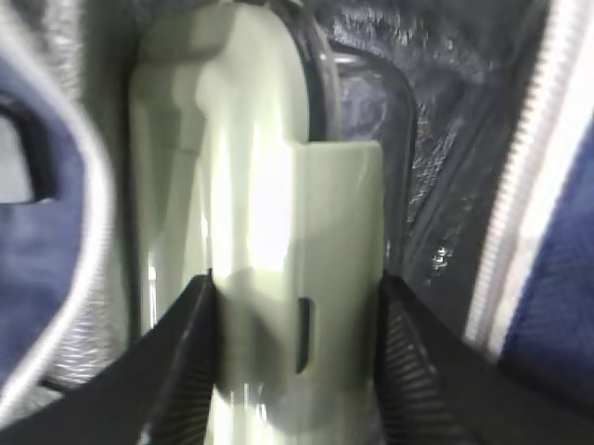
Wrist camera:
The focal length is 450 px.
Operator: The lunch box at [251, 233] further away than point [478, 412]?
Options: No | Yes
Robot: Yes
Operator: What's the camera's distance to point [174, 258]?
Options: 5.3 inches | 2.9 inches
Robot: 5.3 inches
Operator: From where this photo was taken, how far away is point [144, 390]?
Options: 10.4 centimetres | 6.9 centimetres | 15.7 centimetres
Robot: 6.9 centimetres
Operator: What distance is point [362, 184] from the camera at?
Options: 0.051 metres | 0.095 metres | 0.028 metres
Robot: 0.095 metres
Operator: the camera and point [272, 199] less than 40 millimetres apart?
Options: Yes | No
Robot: No
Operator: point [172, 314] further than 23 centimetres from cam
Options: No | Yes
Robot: No
